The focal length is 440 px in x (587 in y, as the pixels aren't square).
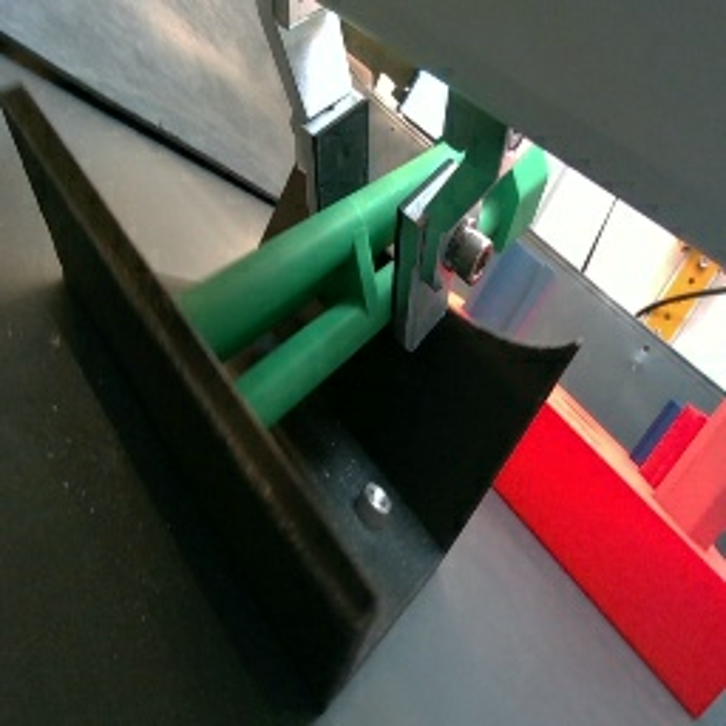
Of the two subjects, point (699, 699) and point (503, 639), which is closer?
point (503, 639)

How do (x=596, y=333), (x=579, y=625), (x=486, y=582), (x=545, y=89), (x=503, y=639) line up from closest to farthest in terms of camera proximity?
(x=545, y=89)
(x=503, y=639)
(x=486, y=582)
(x=579, y=625)
(x=596, y=333)

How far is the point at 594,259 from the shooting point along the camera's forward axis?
60.2 cm

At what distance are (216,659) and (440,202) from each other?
0.294 ft

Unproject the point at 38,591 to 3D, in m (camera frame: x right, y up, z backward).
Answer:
(-0.052, -0.028, -0.071)

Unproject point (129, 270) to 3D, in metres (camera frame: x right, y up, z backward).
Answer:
(-0.041, 0.012, -0.079)

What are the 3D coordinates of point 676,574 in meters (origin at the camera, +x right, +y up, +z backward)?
(0.162, -0.080, -0.220)

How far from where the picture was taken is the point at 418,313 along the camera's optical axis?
12.8cm

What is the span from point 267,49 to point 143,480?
1.412ft

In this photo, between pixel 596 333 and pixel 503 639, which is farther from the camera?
pixel 596 333

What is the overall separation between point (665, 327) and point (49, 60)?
0.640m

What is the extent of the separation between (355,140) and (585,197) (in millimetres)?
596

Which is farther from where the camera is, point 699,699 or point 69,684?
point 699,699

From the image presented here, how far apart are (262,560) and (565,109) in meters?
0.072

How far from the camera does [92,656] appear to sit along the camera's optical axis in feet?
0.229

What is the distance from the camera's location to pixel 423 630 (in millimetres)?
128

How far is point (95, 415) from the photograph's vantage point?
0.344ft

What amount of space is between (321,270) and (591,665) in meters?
0.170

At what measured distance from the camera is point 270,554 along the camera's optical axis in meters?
0.071

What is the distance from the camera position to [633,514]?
22.9 centimetres

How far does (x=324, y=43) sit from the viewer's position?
12.5 cm

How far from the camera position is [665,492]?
25.1 centimetres

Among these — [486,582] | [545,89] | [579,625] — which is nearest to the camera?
[545,89]
